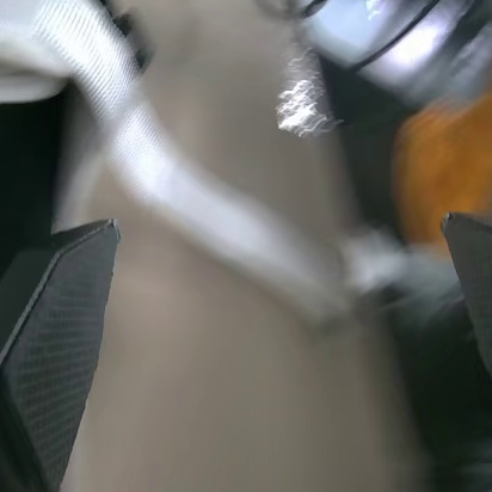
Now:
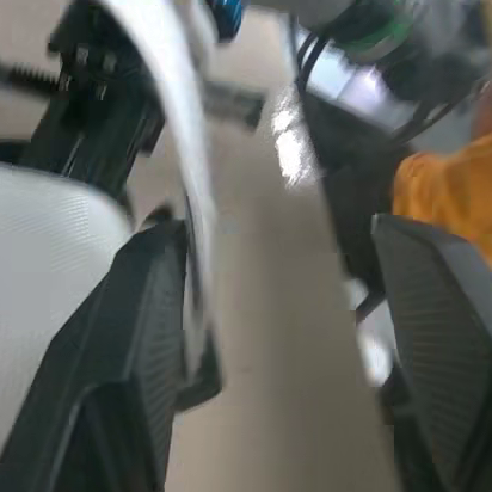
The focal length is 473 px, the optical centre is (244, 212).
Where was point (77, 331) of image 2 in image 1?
on the gripper
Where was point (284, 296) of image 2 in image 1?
[246, 149]
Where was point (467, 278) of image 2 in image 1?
on the gripper
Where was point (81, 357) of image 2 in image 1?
on the gripper
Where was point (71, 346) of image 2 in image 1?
on the gripper
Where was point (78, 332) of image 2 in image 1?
on the gripper
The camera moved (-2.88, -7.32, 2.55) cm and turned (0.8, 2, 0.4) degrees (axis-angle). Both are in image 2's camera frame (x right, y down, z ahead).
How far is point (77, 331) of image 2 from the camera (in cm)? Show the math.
Same point in image 1: it moves with the camera, so can't triangulate
Depth: about 6.5 cm
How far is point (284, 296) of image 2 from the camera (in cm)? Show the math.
Same point in image 1: (246, 149)
Lens distortion: small
Without the rotation = (246, 149) rotated by (-0.8, -2, -0.4) degrees = (229, 156)
Disparity in y = 156 - 296 = -140 px
Pixels from centre = 156 - 212 = -56 px
Depth = (focal length * move down - pixels from centre * move ahead) / disparity = (473 * (-7.32) - (-56) * 2.55) / (-140) = (-3462.36 - (-142.8)) / (-140) = -3319.56 / (-140) = 23.7 cm
